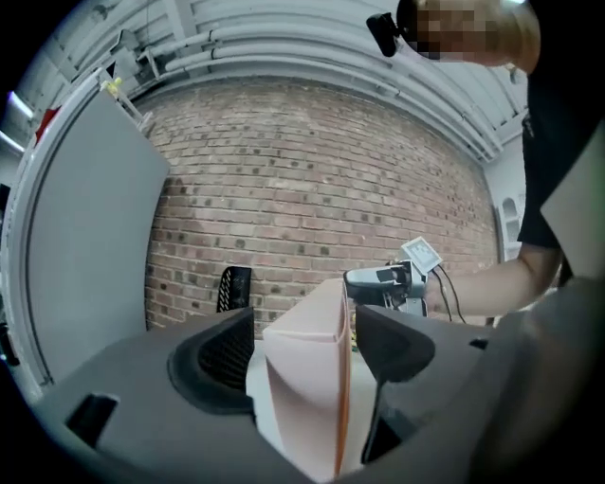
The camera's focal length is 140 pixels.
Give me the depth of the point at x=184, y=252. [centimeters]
about 53.1 cm
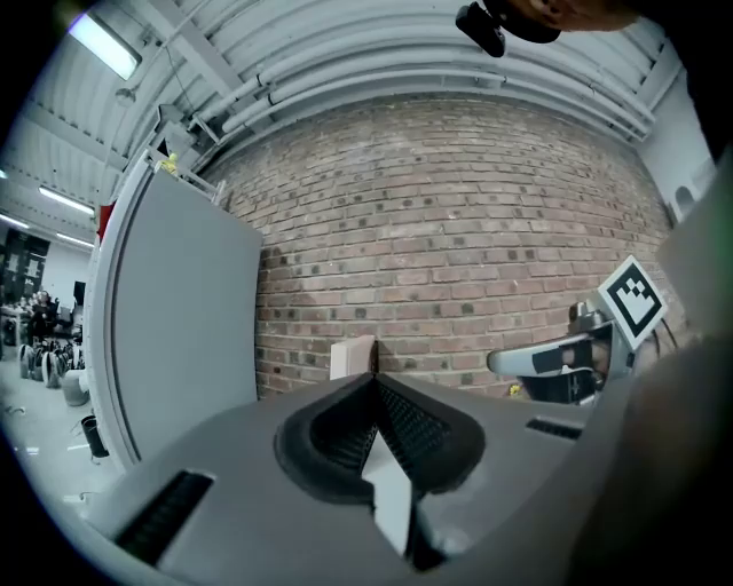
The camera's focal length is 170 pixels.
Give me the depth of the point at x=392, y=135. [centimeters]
about 68.7 cm
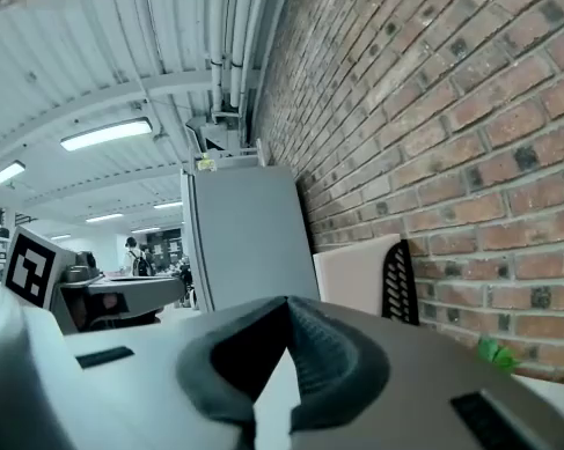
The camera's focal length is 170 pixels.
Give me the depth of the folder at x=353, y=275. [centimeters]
about 36.5 cm
